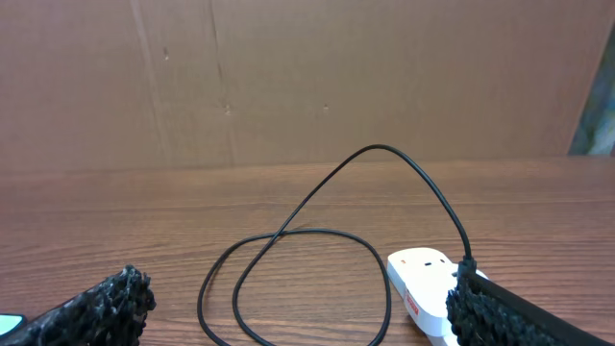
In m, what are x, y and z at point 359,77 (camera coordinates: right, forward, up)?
(0.103, 0.577, 0.175)

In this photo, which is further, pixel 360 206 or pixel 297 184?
pixel 297 184

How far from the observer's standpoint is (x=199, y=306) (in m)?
0.313

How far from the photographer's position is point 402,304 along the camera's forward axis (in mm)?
309

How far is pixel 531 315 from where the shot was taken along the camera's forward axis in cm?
6.6

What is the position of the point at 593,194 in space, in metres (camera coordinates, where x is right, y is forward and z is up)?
(0.441, 0.472, -0.035)

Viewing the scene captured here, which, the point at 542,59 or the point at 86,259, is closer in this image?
the point at 86,259

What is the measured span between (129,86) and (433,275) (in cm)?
61.8

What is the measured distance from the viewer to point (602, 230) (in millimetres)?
394

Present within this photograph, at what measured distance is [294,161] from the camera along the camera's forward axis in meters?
0.649

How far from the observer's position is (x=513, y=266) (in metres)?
0.346

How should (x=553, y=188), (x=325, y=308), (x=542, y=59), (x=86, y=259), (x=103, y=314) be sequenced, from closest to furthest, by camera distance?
(x=103, y=314)
(x=325, y=308)
(x=86, y=259)
(x=553, y=188)
(x=542, y=59)

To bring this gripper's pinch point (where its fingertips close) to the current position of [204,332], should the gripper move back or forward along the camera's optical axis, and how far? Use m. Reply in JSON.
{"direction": "forward", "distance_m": 0.201}

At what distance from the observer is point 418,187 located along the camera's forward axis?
520 mm

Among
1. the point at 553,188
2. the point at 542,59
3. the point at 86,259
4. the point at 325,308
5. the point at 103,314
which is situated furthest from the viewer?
the point at 542,59

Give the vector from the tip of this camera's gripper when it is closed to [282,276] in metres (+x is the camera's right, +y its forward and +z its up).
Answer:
(-0.024, 0.260, -0.084)

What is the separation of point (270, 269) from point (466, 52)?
49.9 centimetres

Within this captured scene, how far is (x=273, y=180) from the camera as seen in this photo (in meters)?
0.582

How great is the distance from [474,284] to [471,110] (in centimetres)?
59.3

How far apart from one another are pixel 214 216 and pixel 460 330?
1.411 ft

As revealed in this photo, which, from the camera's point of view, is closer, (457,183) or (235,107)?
(457,183)

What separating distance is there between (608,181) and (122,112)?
0.883 metres

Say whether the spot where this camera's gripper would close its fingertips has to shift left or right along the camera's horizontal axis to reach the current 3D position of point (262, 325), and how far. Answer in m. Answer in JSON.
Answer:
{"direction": "left", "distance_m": 0.040}

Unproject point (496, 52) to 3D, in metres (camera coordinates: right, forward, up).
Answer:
(0.340, 0.547, 0.212)

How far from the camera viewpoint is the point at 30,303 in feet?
1.121

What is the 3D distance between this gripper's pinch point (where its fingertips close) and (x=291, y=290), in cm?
25.8

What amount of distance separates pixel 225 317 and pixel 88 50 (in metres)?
0.567
